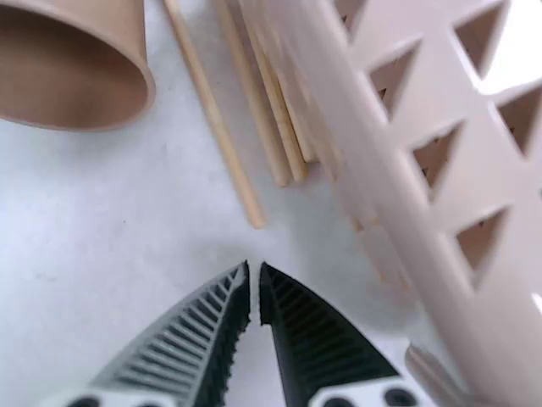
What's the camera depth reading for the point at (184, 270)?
16.4 centimetres
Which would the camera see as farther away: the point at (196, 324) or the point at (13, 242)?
the point at (13, 242)
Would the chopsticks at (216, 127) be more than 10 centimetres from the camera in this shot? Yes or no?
yes
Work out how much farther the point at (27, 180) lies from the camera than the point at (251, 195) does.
2.5 centimetres
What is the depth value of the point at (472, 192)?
7.4 centimetres
